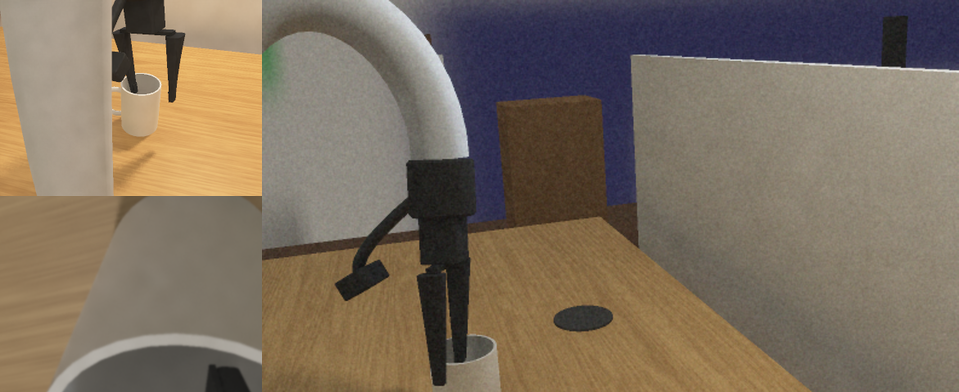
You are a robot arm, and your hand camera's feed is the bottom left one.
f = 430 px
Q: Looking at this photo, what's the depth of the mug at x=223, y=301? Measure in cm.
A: Somewhere near 10.5 cm.
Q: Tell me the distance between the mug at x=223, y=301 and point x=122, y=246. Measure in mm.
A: ~54 mm
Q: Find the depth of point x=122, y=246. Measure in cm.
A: About 15.0 cm.
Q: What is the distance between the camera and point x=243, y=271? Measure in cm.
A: Depth: 12.1 cm.
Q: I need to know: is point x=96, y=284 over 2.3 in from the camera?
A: Yes.
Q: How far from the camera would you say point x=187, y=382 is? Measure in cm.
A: Roughly 18.4 cm.
